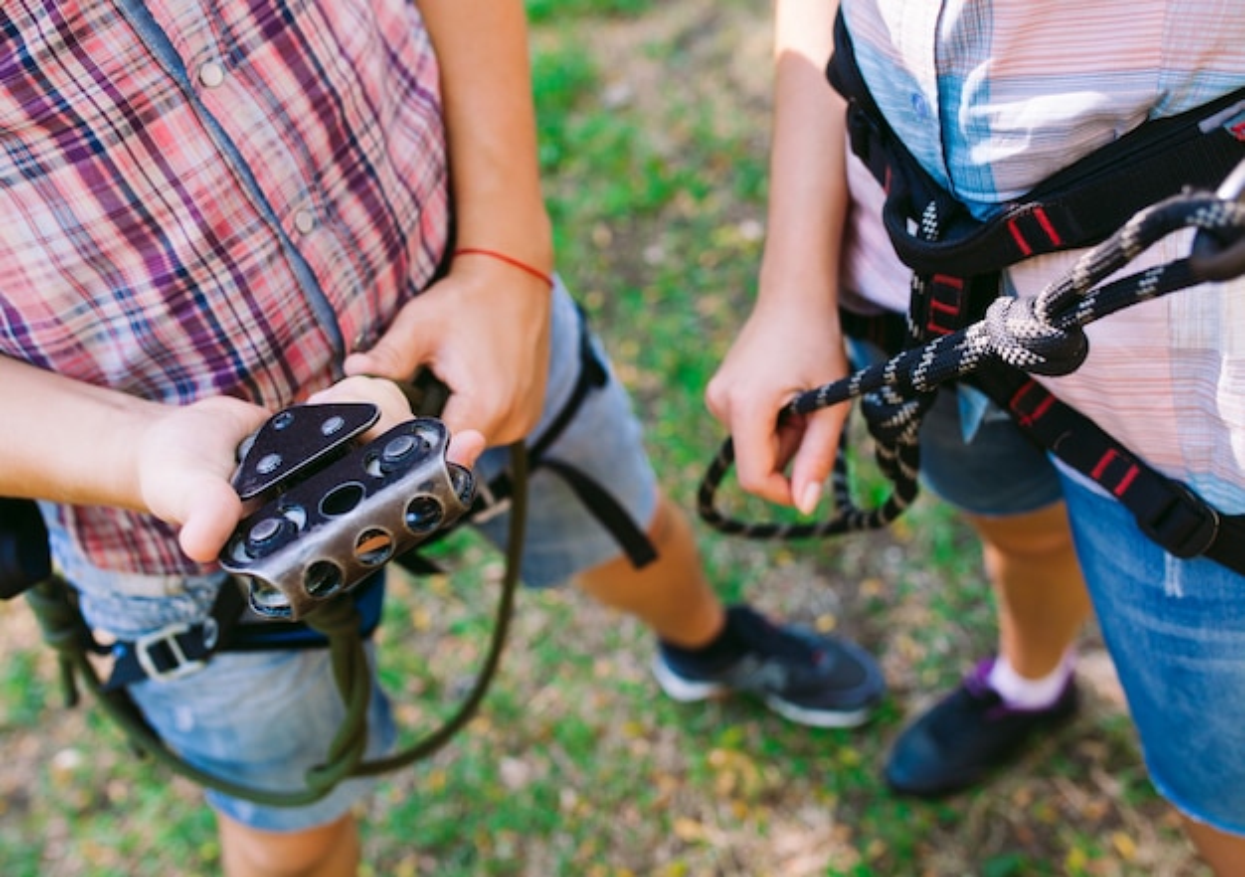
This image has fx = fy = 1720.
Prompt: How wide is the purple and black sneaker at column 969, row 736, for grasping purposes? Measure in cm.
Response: 8 centimetres

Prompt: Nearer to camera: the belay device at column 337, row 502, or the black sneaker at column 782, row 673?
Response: the belay device

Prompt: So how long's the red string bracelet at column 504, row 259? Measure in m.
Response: 0.07 metres

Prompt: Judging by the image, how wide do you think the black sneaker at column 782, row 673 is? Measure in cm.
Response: 9 centimetres

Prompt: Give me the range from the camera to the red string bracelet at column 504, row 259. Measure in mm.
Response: 1193 millimetres

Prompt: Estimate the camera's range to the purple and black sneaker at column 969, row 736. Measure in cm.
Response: 160 centimetres

